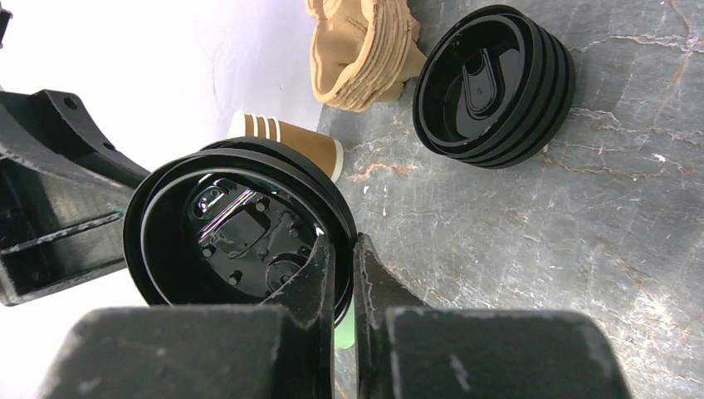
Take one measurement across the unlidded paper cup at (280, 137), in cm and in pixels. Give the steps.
Physical size ≈ 14.3 cm
Endpoints: (233, 117), (342, 164)
Size in the image = √((342 − 233)² + (164 − 117)²) = 119 px
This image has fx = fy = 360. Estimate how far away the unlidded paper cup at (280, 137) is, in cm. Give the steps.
Depth = focal length × physical size ÷ size in the image = 360 × 14.3 ÷ 119 = 43.3 cm
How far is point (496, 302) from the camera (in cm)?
24.7
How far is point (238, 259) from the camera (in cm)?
15.5
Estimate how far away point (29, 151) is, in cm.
15.6
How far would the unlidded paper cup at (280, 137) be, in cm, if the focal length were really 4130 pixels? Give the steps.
Depth = focal length × physical size ÷ size in the image = 4130 × 14.3 ÷ 119 = 496.3 cm
